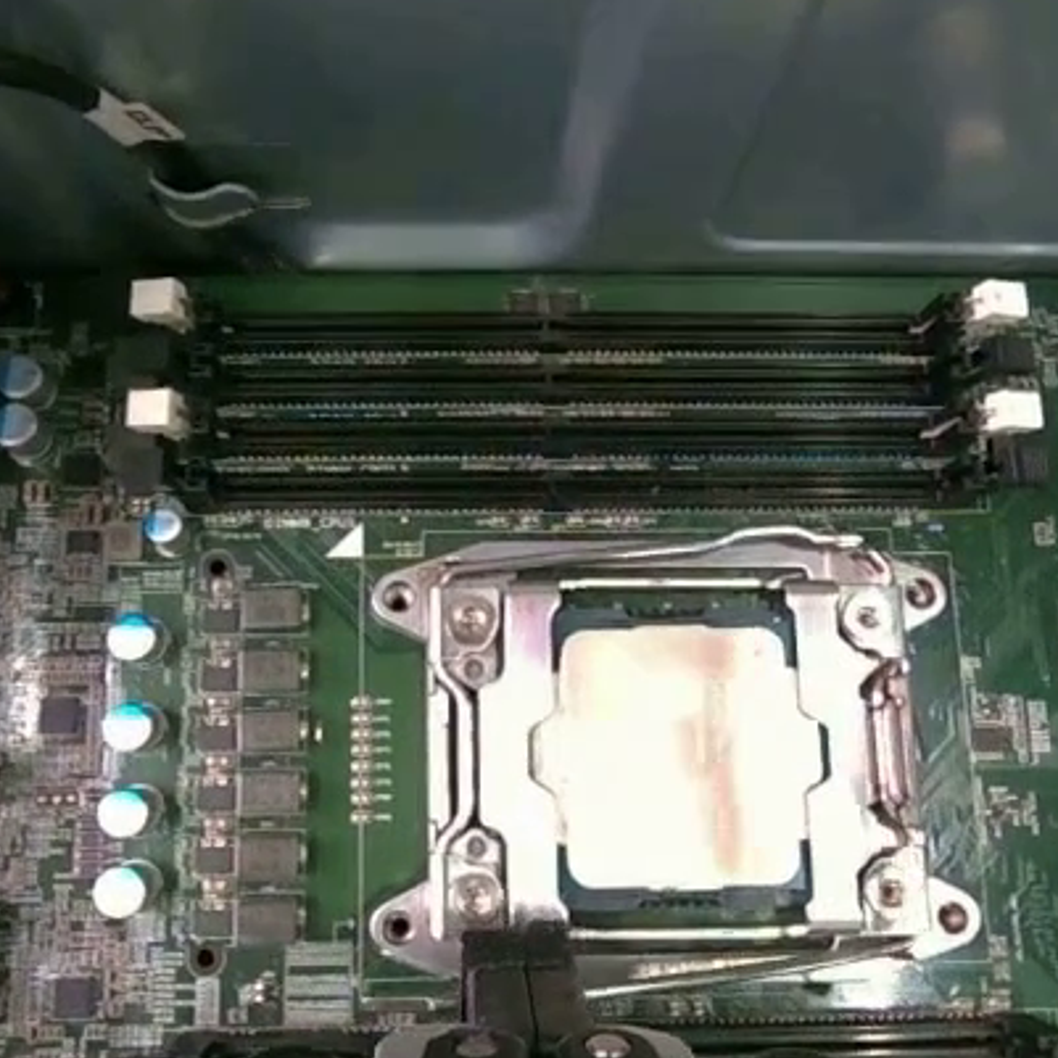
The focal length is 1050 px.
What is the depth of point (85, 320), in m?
0.20
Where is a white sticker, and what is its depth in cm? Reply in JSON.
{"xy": [127, 122], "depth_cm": 15.6}
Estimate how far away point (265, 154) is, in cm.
16.9
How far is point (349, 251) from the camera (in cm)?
19.6
